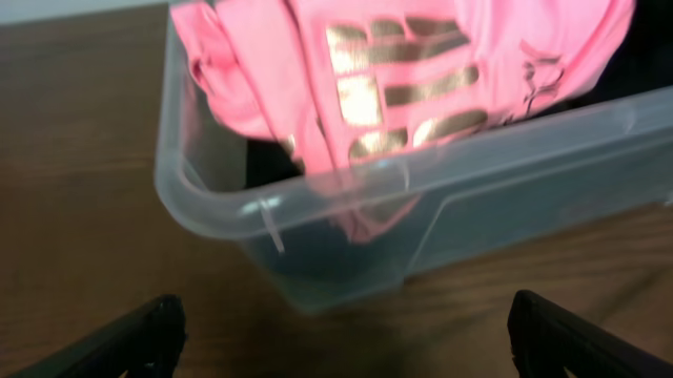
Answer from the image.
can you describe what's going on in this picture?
a clear plastic bin sits on a dark brown surface with some pink fabric with shiny gold patches bunched up inside it. two dark gripper fingers poke in from the bottom corners, and the shot is a bit blurry.
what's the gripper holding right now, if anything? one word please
nothing
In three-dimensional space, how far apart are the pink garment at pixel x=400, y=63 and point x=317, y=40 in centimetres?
3.4 cm.
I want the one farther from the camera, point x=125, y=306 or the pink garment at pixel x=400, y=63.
Point x=125, y=306.
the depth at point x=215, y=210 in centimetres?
9.7 cm.
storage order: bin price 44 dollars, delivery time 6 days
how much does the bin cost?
the bin costs 44 dollars.
